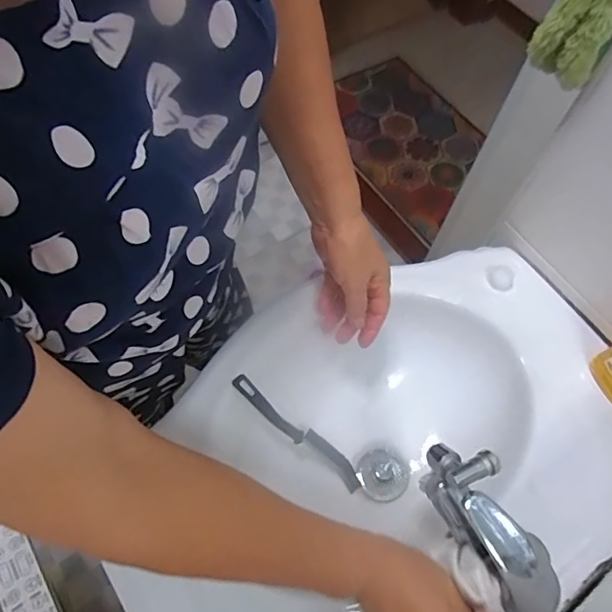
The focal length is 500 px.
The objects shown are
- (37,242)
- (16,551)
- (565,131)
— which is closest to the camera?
(37,242)

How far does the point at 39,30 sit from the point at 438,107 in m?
1.890

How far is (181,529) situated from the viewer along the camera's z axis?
1.005 ft

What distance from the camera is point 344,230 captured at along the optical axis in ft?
1.554

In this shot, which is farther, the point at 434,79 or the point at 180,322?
the point at 434,79

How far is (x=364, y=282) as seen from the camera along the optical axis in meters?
0.493

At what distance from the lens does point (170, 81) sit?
0.270 meters

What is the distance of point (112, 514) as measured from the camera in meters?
0.269

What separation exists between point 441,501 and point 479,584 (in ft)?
0.240

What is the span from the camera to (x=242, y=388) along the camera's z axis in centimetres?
53.7

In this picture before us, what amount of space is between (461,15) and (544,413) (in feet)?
6.945

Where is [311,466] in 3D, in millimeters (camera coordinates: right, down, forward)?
(7, 193, 601)

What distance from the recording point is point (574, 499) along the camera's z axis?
20.27 inches

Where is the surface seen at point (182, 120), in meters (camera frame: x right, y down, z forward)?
(-0.071, -0.108, 0.289)

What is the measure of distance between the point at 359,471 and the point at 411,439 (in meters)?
0.076

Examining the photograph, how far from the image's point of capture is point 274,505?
1.185 ft

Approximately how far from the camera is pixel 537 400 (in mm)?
565

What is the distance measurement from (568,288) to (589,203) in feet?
0.376

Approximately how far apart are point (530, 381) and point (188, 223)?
0.445 metres

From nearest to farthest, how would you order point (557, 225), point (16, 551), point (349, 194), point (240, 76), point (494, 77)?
point (240, 76), point (349, 194), point (557, 225), point (16, 551), point (494, 77)

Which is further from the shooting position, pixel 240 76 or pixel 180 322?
pixel 180 322

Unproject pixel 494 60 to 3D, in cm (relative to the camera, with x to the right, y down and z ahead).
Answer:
(77.2, -100.5, 203.9)

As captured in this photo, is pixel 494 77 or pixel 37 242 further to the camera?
pixel 494 77
